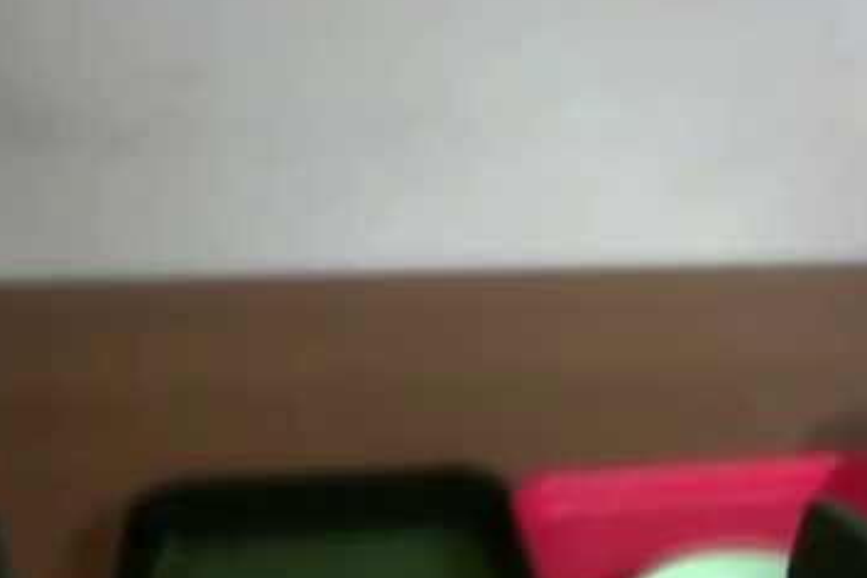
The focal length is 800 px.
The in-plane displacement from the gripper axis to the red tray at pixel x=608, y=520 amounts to 113mm right and 249mm down.
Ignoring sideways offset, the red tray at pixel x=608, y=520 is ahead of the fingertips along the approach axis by 263mm.
